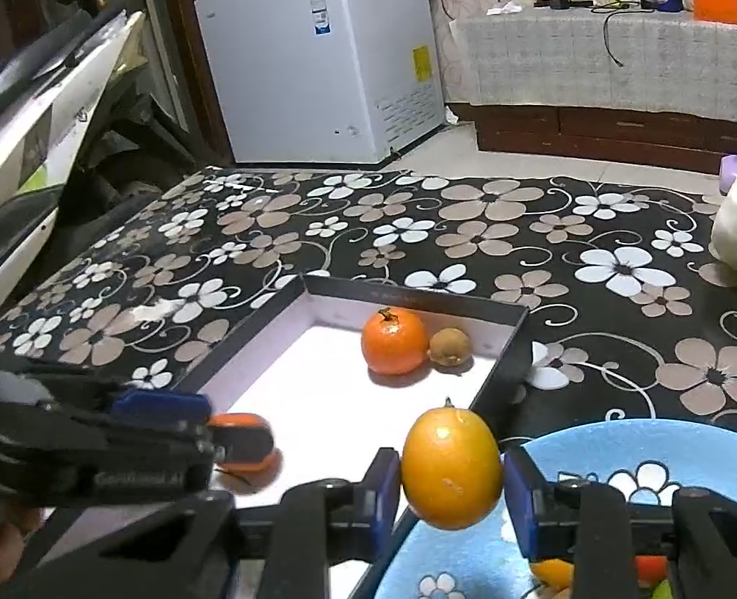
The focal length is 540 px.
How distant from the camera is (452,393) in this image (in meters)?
0.315

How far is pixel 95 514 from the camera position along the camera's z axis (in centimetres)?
26.5

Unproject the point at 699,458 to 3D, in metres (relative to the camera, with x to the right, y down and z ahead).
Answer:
(0.148, 0.072, 0.206)

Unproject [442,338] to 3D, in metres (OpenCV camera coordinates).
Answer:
(0.044, 0.023, 0.326)

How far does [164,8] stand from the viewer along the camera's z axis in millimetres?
2084

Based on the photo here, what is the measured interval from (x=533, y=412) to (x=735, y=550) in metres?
0.228

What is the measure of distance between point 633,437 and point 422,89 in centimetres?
212.8

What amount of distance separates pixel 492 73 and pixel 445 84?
545 millimetres

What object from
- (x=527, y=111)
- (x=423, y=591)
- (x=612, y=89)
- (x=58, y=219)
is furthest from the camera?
(x=527, y=111)

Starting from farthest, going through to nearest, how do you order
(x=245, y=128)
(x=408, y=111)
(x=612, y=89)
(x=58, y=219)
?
(x=245, y=128)
(x=408, y=111)
(x=612, y=89)
(x=58, y=219)

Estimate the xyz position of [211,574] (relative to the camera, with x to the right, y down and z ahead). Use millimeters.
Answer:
(-24, 39, 69)

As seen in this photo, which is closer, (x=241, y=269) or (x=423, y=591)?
(x=423, y=591)

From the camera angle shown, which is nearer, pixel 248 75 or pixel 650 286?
pixel 650 286

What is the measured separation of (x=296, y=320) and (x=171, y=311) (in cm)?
16.3

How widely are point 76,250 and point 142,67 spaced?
51.0 cm

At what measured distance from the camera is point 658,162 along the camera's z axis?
61.26 inches

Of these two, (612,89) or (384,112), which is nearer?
(612,89)

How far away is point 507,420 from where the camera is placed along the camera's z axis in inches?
11.34

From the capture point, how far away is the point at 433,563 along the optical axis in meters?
0.203

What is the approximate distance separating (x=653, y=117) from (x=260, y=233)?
144.5 centimetres

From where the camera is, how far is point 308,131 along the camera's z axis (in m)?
2.094

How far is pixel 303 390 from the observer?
1.152 feet

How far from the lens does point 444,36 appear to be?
7.038ft
